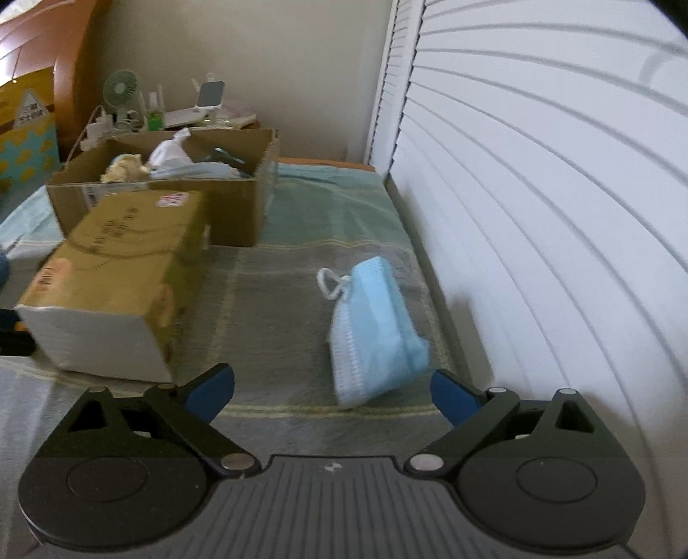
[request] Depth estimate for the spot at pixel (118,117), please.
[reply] 58.1 centimeters
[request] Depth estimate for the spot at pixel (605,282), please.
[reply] 9.6 centimeters
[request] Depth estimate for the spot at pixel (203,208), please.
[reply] 21.2 centimeters
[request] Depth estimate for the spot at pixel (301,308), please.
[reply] 21.5 centimeters
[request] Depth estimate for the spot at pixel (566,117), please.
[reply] 10.9 centimeters
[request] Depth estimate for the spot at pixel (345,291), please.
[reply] 19.3 centimeters
